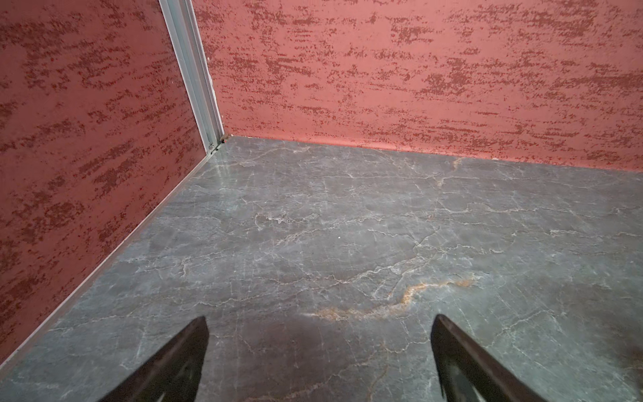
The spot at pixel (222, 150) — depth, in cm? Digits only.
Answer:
41.1
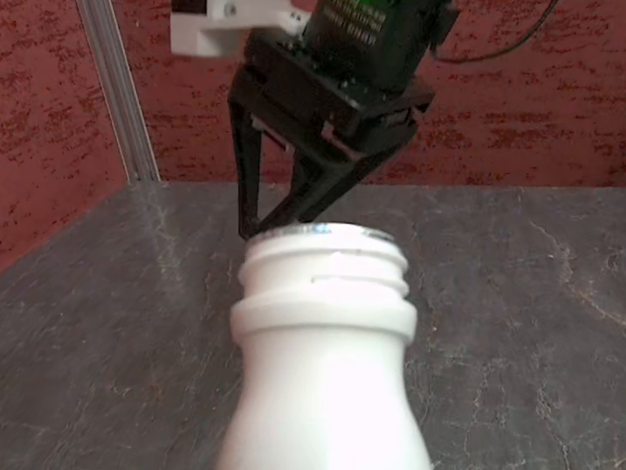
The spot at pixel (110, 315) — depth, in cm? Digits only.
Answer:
56.2
